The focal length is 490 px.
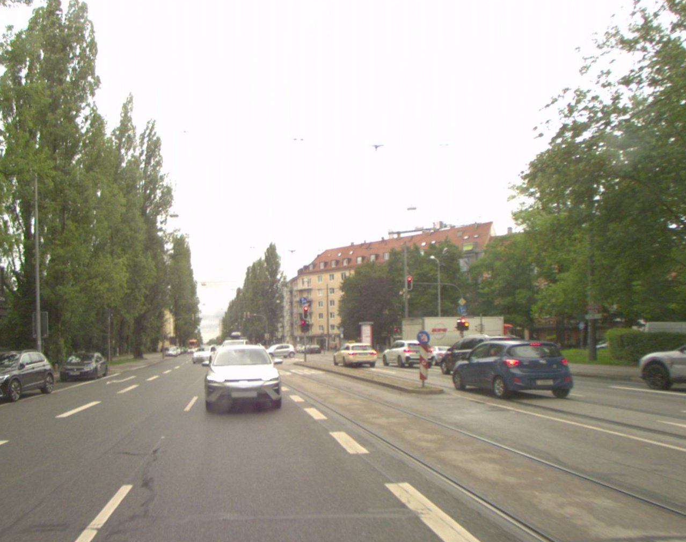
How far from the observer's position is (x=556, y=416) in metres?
10.8

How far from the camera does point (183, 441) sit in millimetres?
7728

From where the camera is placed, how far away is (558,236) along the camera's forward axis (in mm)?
28510

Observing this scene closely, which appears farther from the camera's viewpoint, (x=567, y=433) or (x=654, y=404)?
(x=654, y=404)

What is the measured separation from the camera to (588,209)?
2877 centimetres

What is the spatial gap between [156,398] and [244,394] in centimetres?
561

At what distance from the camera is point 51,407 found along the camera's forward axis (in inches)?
493

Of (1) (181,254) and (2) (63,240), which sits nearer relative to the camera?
(2) (63,240)

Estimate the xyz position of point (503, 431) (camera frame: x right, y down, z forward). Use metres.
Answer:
(2.65, 2.79, 8.79)

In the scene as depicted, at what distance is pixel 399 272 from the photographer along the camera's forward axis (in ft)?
241

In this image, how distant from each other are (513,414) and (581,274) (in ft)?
108

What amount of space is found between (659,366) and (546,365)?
5.97 meters

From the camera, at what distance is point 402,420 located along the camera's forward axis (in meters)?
9.78

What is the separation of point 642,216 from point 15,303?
1729 inches

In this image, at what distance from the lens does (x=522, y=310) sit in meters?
68.1

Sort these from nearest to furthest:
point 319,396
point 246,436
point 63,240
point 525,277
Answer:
point 246,436
point 319,396
point 63,240
point 525,277

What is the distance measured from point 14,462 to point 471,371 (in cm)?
1184

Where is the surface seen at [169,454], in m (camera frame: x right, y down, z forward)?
(-2.65, 2.79, 6.81)

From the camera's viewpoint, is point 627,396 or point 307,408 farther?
point 627,396

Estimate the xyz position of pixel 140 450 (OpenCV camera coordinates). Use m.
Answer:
(-3.23, 2.84, 7.03)

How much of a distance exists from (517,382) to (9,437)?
11316mm

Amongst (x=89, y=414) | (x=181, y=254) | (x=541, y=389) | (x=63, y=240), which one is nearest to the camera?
(x=89, y=414)

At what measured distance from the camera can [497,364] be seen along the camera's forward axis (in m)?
13.3
